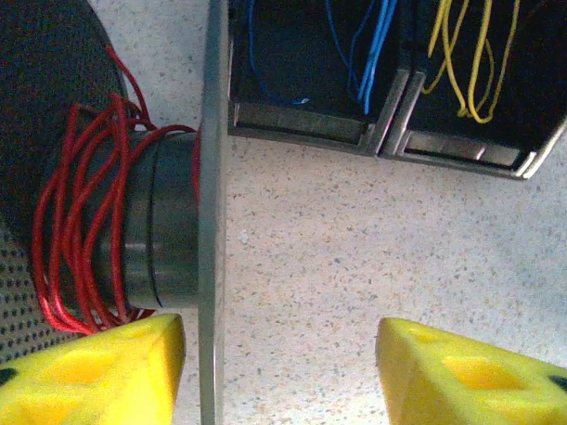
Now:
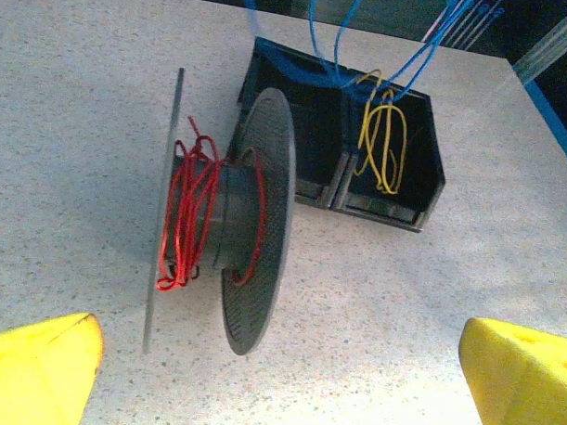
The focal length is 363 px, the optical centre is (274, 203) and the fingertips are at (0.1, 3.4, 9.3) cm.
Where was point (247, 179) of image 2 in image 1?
[188, 167]
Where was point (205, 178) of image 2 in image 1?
[108, 178]
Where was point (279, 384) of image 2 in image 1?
[302, 403]
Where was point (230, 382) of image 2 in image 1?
[238, 403]
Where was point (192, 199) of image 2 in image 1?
[80, 223]
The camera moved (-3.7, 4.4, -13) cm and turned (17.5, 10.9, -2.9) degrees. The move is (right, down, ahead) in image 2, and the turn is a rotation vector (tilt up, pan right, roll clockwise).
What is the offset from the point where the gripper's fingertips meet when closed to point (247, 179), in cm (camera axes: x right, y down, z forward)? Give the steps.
In image 1: (188, 167)
Lens distortion: small
With the camera's turn undone = (188, 167) rotated by (-17.5, -10.9, 2.9) degrees = (107, 274)
Parallax in x = 107 - 247 = -140 px
Pixels from centre = 107 - 274 = -167 px
Depth = (focal length · move right - pixels from centre · move ahead) / parallax = (363 · (-3.7) - (-167) · (-13)) / (-140) = (-1343.1 - 2171) / (-140) = -3514.1 / (-140) = 25.1 cm
Right of the camera = (x - centre x) · depth / focal length = (247 - 274) · 25.1 / 363 = -1.9 cm
Down from the camera = (y - centre y) · depth / focal length = (179 - 203) · 25.1 / 363 = -1.7 cm
From the fingertips = (right, down, depth) - fingertips = (-1.9, -1.7, 25.1) - (0.1, 3.4, 9.3) = (-2.0, -5.1, 15.8) cm
Would closing now pinch that exact spot? no
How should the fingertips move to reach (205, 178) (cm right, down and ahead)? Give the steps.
In image 1: (108, 178)
Lens distortion: small
With the camera's turn undone = (108, 178) rotated by (-17.5, -10.9, 2.9) degrees = (8, 283)
Parallax in x = 8 - 205 = -197 px
Pixels from centre = 8 - 274 = -266 px
Depth = (focal length · move right - pixels from centre · move ahead) / parallax = (363 · (-3.7) - (-266) · (-13)) / (-197) = (-1343.1 - 3458) / (-197) = -4801.1 / (-197) = 24.4 cm
Right of the camera = (x - centre x) · depth / focal length = (205 - 274) · 24.4 / 363 = -4.6 cm
Down from the camera = (y - centre y) · depth / focal length = (178 - 203) · 24.4 / 363 = -1.7 cm
From the fingertips = (right, down, depth) - fingertips = (-4.6, -1.7, 24.4) - (0.1, 3.4, 9.3) = (-4.7, -5.1, 15.1) cm
Would closing now pinch that exact spot? no
